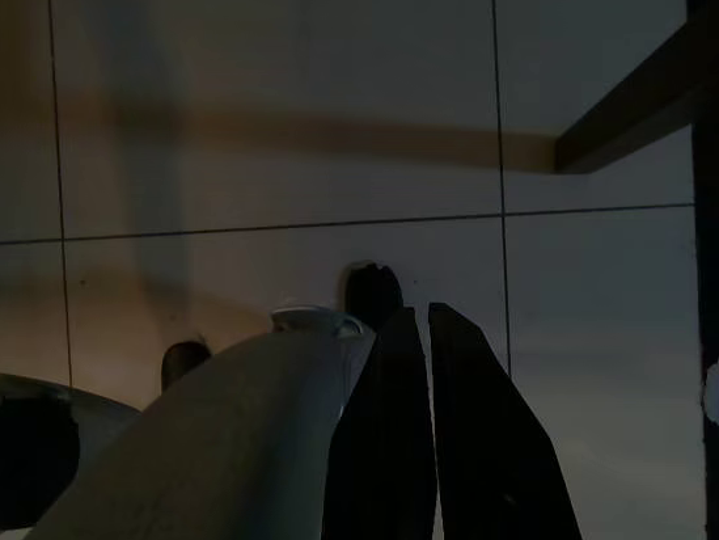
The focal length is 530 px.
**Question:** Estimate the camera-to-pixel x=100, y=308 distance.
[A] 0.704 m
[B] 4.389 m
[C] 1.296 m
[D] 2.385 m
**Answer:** [A] 0.704 m

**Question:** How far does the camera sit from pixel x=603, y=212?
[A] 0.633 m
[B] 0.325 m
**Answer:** [A] 0.633 m

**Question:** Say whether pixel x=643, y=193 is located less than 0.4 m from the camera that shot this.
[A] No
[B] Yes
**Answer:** [A] No

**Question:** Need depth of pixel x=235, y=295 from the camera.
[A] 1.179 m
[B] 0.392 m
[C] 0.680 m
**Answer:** [C] 0.680 m

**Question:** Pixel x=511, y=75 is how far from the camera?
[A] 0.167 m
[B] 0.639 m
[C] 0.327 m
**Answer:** [B] 0.639 m

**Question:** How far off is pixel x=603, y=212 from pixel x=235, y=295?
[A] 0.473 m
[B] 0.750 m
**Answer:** [A] 0.473 m

